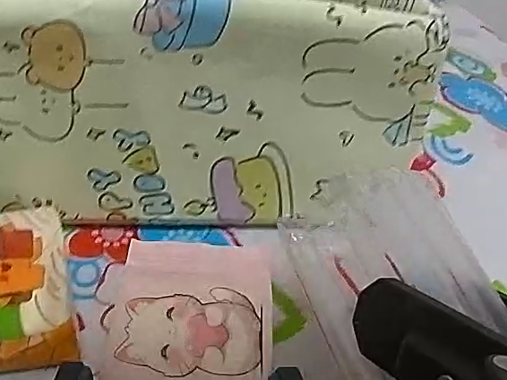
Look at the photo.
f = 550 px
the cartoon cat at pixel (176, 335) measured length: 3.4 centimetres
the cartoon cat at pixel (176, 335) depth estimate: 12.6 centimetres
